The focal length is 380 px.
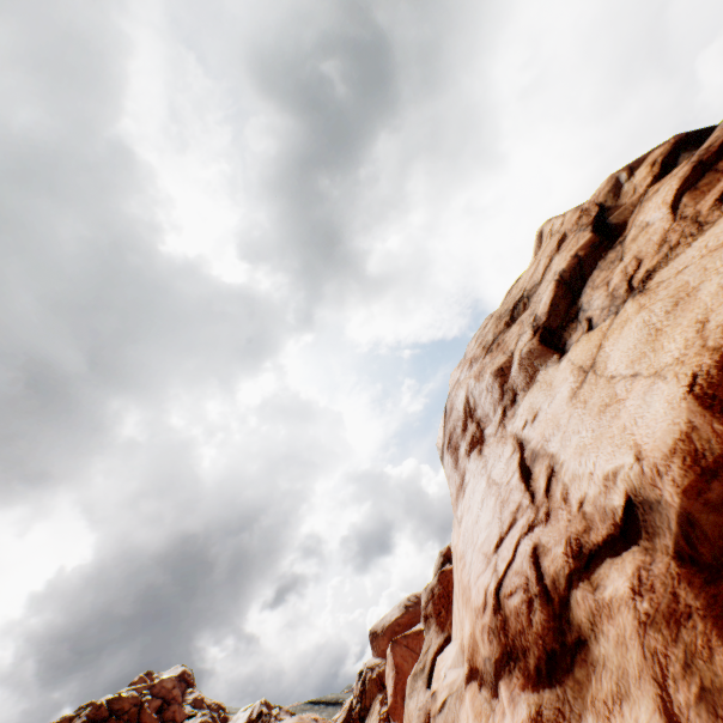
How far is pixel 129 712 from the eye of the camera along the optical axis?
224 feet

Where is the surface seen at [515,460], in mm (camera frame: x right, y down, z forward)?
(3461, 2234, 8508)

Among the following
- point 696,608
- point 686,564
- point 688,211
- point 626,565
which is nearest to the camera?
point 696,608

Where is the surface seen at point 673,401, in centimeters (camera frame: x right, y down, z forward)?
(367, 48, 443)

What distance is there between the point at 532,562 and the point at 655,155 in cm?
967

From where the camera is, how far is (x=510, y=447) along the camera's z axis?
9.07 meters

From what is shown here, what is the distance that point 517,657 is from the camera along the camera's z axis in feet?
19.3

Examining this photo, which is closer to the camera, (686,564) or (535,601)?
(686,564)

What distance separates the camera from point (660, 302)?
5616mm

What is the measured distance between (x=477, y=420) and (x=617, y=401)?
6.24 m

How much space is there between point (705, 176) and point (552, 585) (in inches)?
286

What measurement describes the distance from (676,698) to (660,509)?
69.1 inches

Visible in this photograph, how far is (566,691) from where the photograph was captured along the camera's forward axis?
500cm

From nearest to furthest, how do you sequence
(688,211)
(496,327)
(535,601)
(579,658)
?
(579,658) → (535,601) → (688,211) → (496,327)

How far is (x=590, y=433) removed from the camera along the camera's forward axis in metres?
6.00

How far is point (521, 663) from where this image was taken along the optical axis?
5804 millimetres

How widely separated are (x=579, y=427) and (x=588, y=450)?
0.65m

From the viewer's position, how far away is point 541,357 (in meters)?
9.47

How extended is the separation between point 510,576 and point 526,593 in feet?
1.52

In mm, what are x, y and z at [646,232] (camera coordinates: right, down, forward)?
(5616, -2514, 7481)

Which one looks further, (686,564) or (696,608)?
(686,564)

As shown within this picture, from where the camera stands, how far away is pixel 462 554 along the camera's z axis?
9346mm

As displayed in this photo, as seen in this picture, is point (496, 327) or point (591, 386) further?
point (496, 327)
